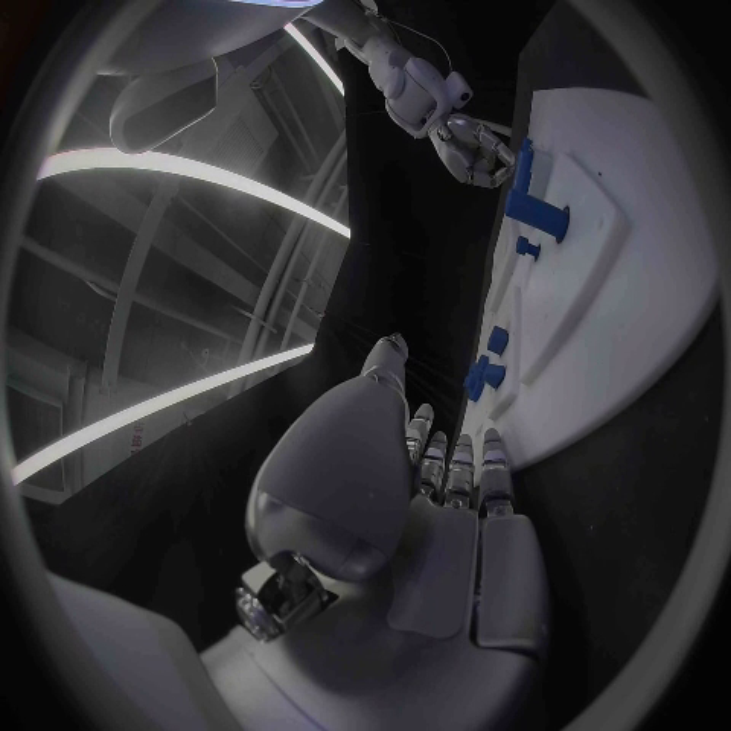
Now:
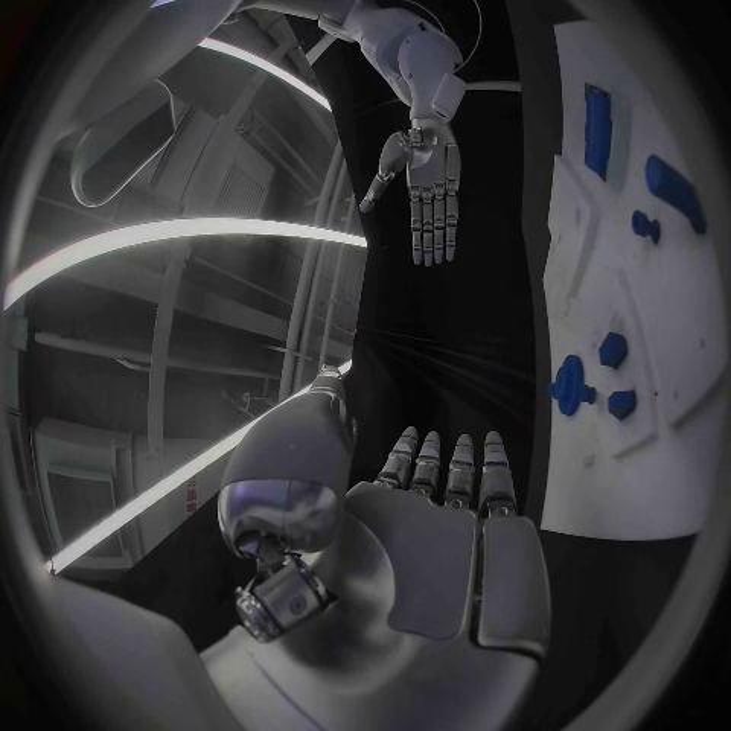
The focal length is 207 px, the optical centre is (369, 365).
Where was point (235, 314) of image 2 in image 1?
[209, 266]
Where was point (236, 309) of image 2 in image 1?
[211, 262]
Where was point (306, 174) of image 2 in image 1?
[307, 149]
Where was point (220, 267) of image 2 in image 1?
[204, 215]
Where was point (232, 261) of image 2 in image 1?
[217, 212]
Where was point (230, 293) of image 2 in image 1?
[209, 244]
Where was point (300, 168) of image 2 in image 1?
[303, 142]
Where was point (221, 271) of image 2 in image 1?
[204, 220]
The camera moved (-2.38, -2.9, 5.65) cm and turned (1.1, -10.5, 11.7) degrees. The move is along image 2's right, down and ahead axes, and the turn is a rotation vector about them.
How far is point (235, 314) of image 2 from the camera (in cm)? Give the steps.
Match in image 1: (209, 266)
Lens distortion: too large to triangulate
Depth by eye ≈ 173.9 cm
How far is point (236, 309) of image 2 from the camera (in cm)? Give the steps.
Match in image 1: (211, 262)
Lens distortion: too large to triangulate
Depth by eye ≈ 174.8 cm
